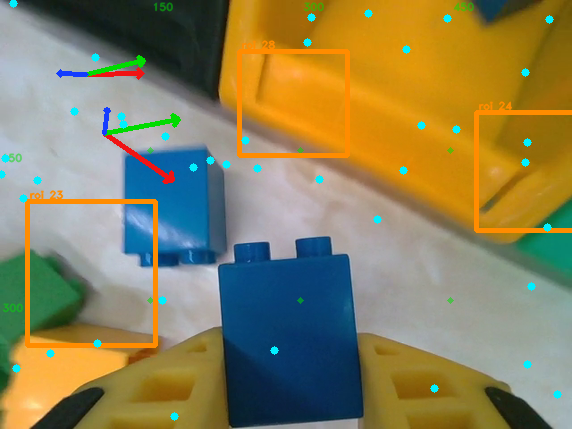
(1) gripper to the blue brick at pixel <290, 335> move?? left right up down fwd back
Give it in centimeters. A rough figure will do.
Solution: right: 0cm, up: 1cm, back: 0cm
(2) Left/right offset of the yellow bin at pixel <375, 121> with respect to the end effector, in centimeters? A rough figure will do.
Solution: right: 3cm
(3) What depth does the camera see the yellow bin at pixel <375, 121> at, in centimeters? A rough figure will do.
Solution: 12cm
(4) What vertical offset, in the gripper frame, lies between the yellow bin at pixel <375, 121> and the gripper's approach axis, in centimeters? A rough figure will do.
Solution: up: 5cm
